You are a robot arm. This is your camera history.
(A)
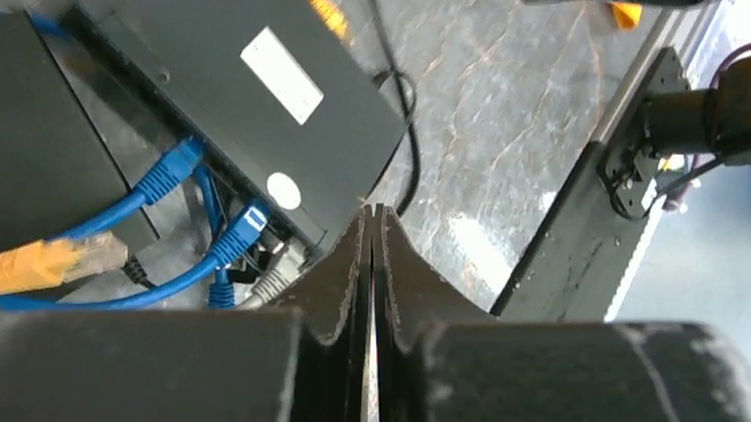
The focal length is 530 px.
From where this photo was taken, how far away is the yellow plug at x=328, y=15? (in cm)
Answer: 29.3
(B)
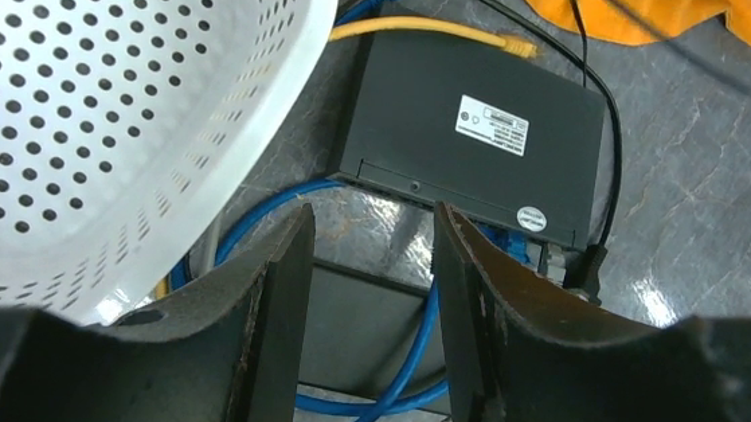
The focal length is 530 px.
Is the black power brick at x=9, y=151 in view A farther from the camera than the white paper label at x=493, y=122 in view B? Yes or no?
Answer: No
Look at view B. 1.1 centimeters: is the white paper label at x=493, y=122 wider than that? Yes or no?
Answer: Yes
